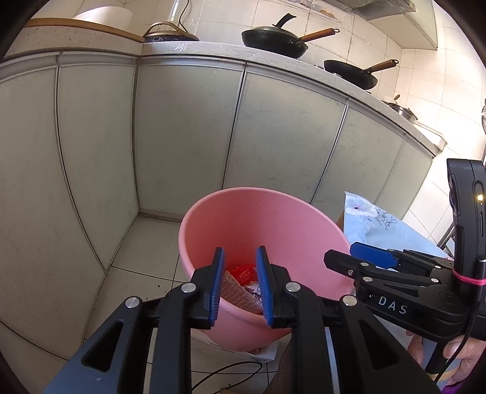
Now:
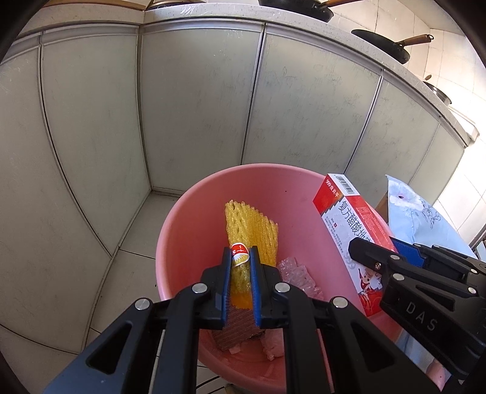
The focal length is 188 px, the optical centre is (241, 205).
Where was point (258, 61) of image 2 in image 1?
[238, 96]
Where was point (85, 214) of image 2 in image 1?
[85, 228]
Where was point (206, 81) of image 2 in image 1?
[194, 114]
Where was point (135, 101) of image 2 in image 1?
[130, 128]
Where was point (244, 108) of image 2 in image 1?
[226, 139]
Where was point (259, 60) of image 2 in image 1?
[240, 95]
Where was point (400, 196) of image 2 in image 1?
[356, 207]
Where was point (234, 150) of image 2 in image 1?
[217, 175]
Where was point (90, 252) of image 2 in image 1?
[88, 264]
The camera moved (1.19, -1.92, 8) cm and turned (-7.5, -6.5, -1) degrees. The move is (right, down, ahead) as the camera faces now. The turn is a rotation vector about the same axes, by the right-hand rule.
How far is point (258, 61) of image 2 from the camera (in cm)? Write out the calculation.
In image 1: (238, 96)
Lens distortion: too large to triangulate
Depth ≈ 41.9 cm
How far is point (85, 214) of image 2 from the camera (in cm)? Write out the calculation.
In image 1: (85, 228)
Lens distortion: too large to triangulate
Depth ≈ 36.4 cm
